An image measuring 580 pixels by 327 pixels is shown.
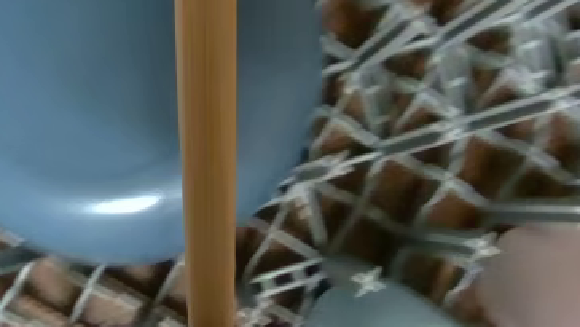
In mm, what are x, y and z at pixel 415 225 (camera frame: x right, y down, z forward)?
(71, 37, 312)

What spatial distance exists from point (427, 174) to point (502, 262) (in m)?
0.063

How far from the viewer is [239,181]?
21.9 cm

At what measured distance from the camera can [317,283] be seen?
30.2 cm

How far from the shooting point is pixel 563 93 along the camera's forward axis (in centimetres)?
31.9

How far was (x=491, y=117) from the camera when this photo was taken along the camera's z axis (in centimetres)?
32.3

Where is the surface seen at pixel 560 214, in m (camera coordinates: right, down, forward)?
(0.126, 0.025, 0.264)

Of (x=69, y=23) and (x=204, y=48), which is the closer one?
(x=204, y=48)

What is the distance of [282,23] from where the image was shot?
0.718 ft

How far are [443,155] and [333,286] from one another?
103 millimetres

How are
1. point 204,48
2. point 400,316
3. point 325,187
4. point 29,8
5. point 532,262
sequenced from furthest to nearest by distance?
point 325,187 → point 532,262 → point 400,316 → point 29,8 → point 204,48

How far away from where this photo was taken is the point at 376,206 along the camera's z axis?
31.7 centimetres

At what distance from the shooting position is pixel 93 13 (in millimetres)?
200

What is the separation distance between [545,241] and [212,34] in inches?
9.95

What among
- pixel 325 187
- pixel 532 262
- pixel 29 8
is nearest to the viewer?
pixel 29 8

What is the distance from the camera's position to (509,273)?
28.1cm

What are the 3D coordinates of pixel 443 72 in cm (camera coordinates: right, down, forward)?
(8.8, -5.3, 32.4)

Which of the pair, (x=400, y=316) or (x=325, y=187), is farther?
(x=325, y=187)

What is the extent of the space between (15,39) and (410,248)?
8.98 inches

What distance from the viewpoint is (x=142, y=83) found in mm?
203

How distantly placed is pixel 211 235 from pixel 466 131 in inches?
10.58

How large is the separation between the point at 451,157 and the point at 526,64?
0.232 ft
